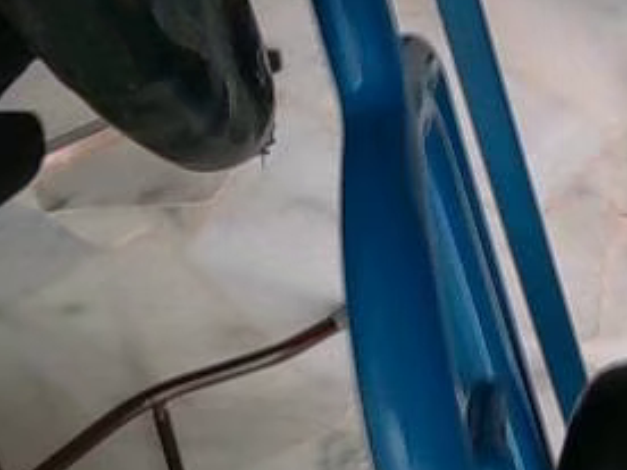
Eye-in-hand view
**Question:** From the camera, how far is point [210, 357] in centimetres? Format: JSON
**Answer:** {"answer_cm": 111.2}

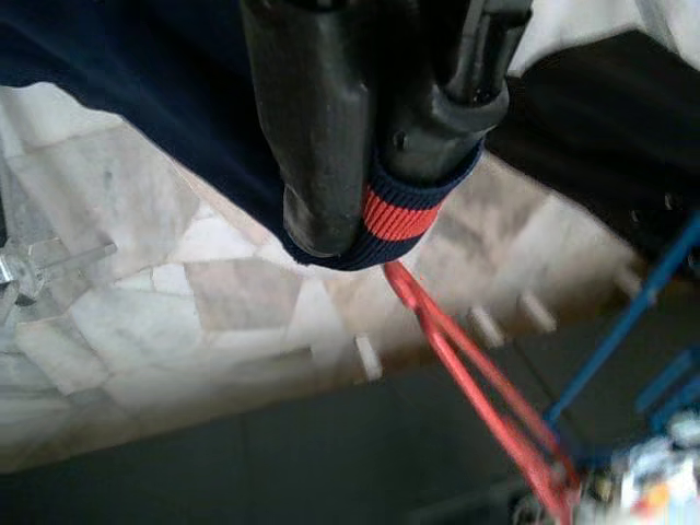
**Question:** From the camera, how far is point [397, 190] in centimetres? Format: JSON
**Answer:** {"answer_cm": 7.3}

